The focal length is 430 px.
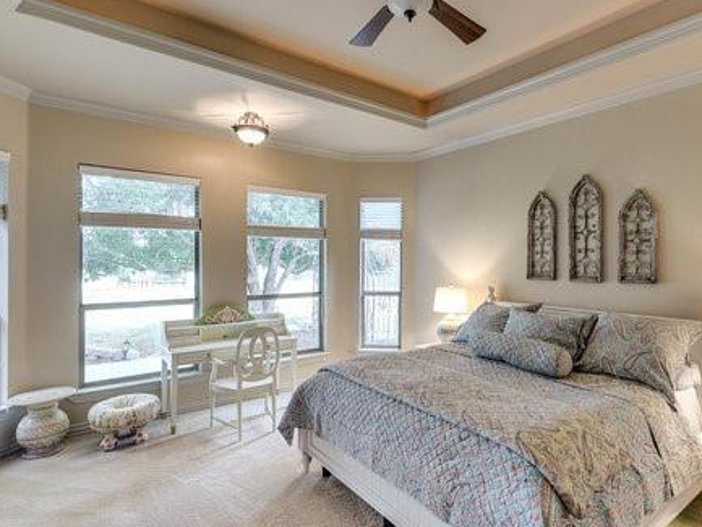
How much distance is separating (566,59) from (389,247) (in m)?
2.87

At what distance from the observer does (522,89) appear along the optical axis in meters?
3.22

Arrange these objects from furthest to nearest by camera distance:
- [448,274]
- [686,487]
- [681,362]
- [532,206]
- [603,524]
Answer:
[448,274] > [532,206] > [681,362] > [686,487] > [603,524]

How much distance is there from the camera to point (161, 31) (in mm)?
2935

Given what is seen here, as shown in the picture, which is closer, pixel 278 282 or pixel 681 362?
pixel 681 362

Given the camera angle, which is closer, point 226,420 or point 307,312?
point 226,420

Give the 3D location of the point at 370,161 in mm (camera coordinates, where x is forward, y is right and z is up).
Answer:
(5284, 278, 1233)

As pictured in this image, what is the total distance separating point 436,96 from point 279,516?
11.9 ft

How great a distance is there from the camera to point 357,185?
5.32 m

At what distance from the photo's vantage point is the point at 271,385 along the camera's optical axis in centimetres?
383

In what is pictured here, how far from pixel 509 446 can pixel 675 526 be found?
149 cm

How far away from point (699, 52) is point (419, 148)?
9.24 feet

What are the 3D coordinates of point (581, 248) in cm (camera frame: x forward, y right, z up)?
(341, 196, 12)

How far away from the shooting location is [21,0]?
8.32 ft

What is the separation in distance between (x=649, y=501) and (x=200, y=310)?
13.1 feet

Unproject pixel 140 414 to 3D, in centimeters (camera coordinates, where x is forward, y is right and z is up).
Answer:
(359, -160, -118)

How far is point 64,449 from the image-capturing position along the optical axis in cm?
363

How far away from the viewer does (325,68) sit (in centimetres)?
357

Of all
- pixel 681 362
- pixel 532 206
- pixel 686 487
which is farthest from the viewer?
pixel 532 206

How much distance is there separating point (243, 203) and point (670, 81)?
3.93m

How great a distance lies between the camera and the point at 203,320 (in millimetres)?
4408

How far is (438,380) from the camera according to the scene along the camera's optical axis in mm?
2509

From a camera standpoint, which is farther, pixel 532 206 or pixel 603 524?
pixel 532 206
